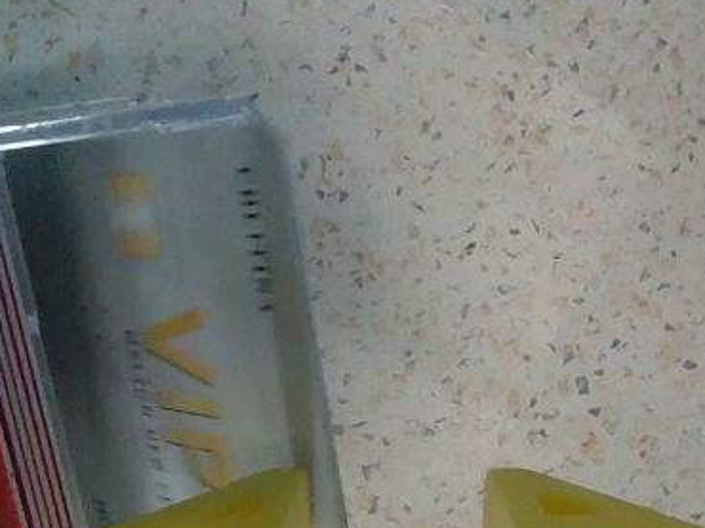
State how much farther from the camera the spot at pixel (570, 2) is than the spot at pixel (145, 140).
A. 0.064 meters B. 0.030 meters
A. 0.064 meters
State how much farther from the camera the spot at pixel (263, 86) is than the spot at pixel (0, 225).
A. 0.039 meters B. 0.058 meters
B. 0.058 meters
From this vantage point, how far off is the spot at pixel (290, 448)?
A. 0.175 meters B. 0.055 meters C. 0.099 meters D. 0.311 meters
C. 0.099 meters
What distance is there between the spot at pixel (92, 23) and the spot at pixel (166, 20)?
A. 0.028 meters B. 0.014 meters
B. 0.014 meters
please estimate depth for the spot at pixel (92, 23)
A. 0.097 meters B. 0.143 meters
B. 0.143 meters
